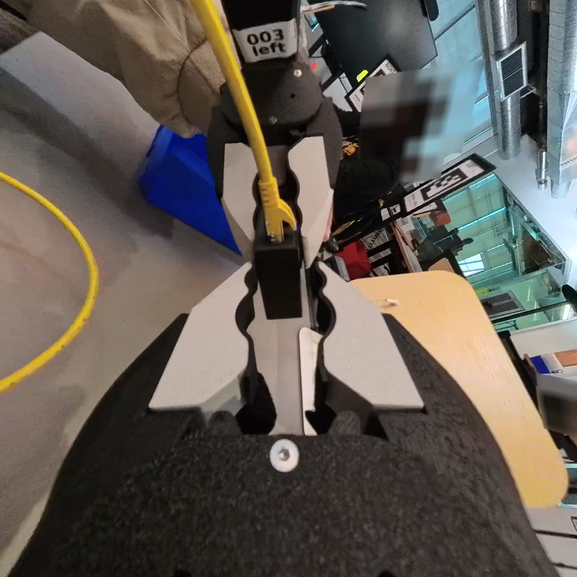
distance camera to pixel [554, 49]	266.1 centimetres
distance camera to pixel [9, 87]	27.6 centimetres
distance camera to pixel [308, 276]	65.9 centimetres
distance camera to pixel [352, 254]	262.7 centimetres
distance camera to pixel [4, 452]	18.0 centimetres
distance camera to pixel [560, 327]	445.0 centimetres
